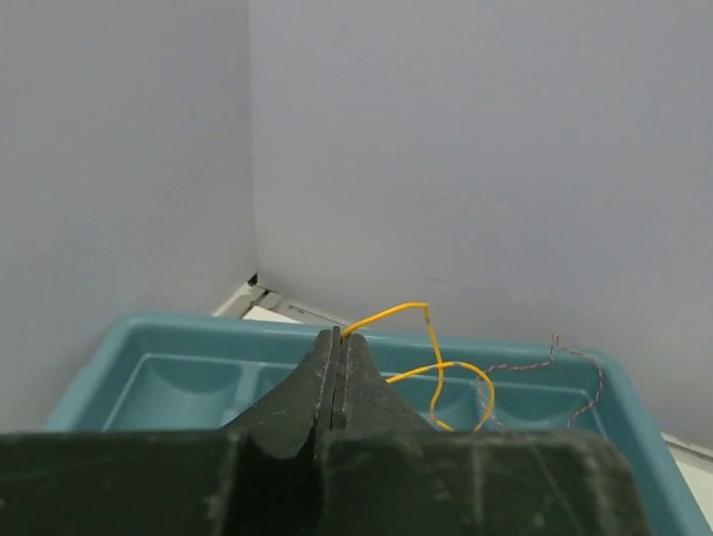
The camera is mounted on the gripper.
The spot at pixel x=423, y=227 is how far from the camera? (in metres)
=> 0.588 m
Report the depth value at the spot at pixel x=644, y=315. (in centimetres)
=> 52.9 cm
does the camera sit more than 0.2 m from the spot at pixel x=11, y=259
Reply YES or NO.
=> YES
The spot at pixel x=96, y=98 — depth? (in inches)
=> 15.6 in
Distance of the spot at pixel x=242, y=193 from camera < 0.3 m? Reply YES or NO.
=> NO
